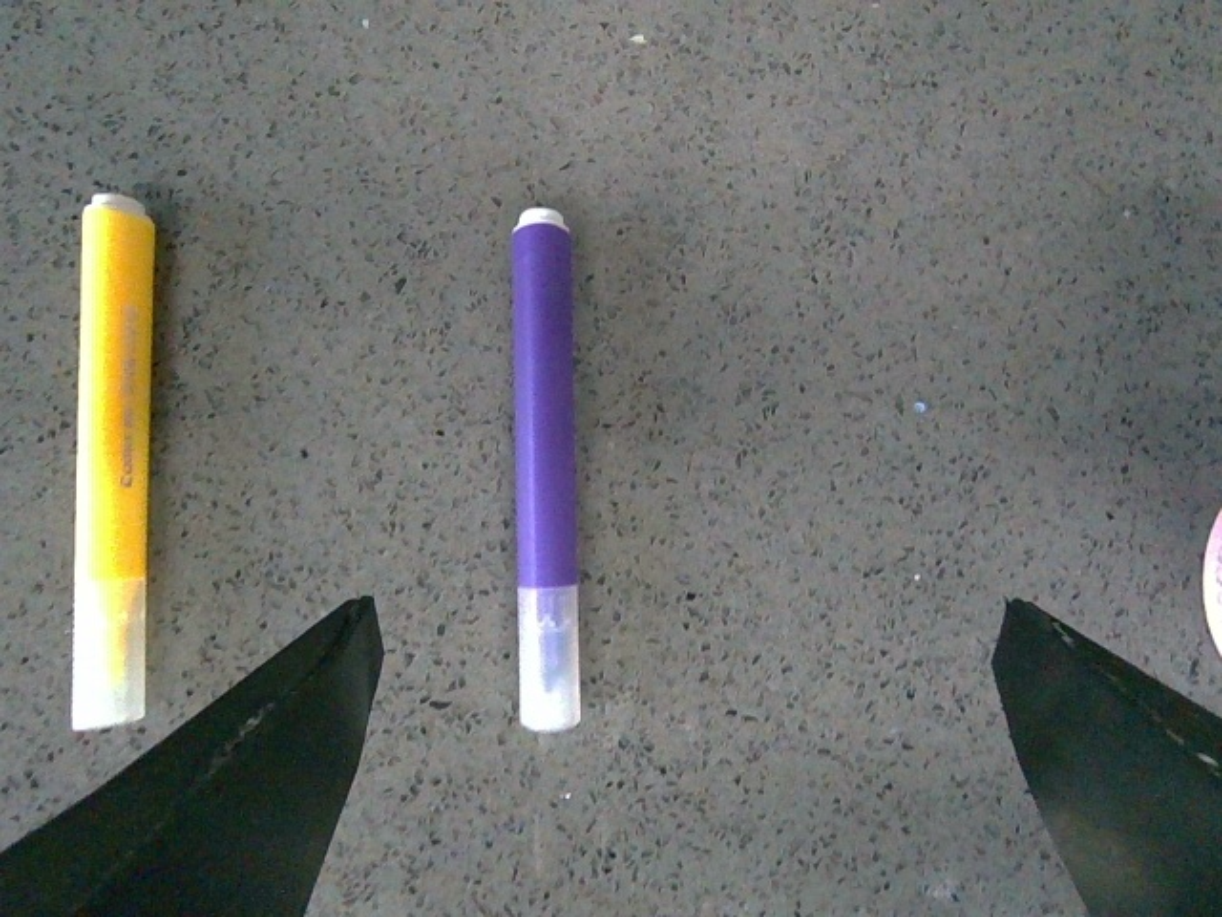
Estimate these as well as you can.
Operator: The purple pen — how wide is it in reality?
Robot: Somewhere near 15 mm.
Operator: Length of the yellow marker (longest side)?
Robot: It's about 132 mm long.
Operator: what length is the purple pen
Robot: It's 131 mm long.
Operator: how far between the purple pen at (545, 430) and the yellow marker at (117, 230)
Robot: The distance is about 119 mm.
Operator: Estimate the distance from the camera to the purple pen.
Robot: It's roughly 193 mm from the lens.
